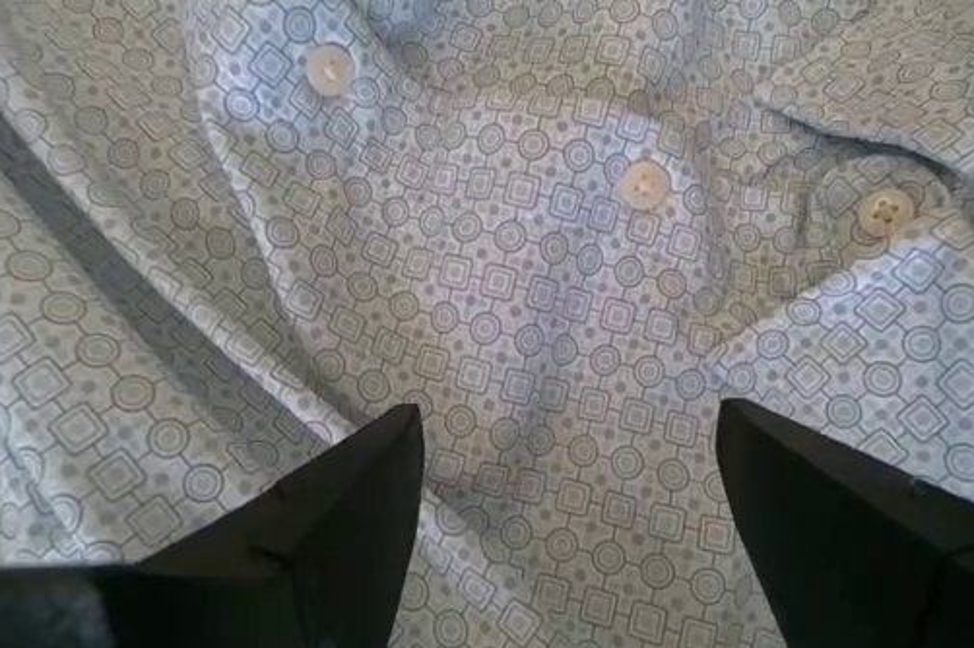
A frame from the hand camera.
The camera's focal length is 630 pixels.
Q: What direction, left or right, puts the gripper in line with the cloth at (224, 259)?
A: Left
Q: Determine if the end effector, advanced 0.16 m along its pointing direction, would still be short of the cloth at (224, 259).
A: No
